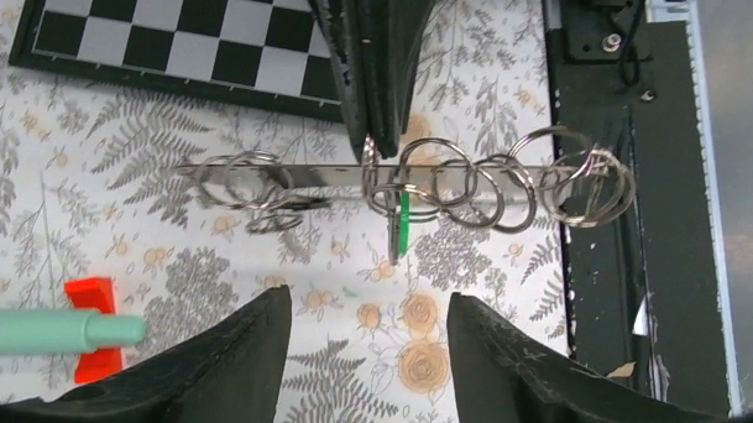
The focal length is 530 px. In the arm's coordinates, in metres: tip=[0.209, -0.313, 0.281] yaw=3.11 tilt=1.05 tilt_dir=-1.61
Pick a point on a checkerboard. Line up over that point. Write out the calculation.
Checkerboard: pixel (167, 11)
Where the gripper would land: (362, 325)
Offset right in the image ≈ -0.158 m
Offset up in the image ≈ 0.246 m
Image right, in the arm's axes = (cos(yaw), sin(yaw)) = (cos(3.11), sin(3.11)) = (-1.000, 0.032)
Image up, in the arm's axes = (-sin(yaw), cos(yaw)) = (-0.032, -1.000)
Move = offset right × image right + offset up × image up = -0.158 × (-1.000, 0.032) + 0.246 × (-0.032, -1.000) = (0.150, -0.251) m
New position = tip + move = (0.209, -0.313) + (0.150, -0.251) = (0.359, -0.564) m
Distance to move = √(0.150² + (-0.251)²) = 0.292 m
Lined up to begin with (within 0.02 m)? 0.292 ≥ 0.02, so no
